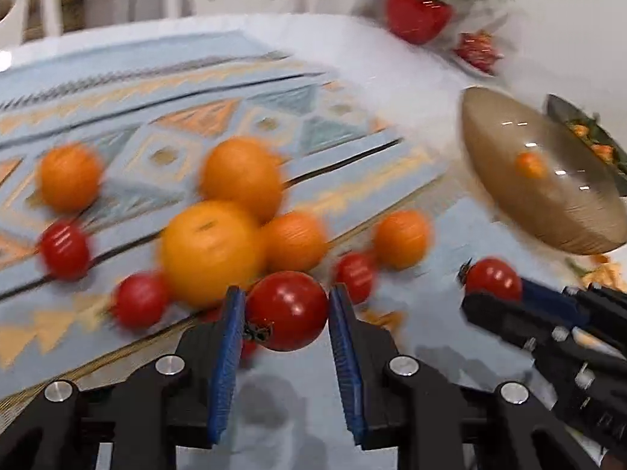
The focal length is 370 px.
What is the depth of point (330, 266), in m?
0.24
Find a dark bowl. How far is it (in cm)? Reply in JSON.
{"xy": [563, 108], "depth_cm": 58.5}
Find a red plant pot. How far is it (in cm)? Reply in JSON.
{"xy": [416, 18], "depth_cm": 68.2}
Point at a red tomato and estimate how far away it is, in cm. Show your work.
Location: (285, 312)
Edge pixels: (286, 271), (286, 351)
Span in pixels = 351 - 271 = 80 px
True span ≈ 2.7 cm
Distance from the camera = focal length × true span / span in pixels = 370 × 2.7 / 80 = 12.5 cm
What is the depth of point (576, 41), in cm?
56.2
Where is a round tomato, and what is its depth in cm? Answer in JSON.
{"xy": [356, 269], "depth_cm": 21.4}
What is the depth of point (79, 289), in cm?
18.3
